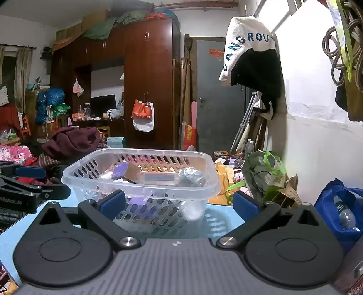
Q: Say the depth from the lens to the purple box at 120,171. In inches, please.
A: 13.5 inches.
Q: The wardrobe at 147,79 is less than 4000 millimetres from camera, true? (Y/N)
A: Y.
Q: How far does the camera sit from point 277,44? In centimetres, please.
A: 95.8 centimetres.
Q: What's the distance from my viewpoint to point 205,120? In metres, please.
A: 2.616 metres.
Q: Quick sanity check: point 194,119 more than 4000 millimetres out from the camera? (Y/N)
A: N.
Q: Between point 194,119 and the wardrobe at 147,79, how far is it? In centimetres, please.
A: 96.2 centimetres.
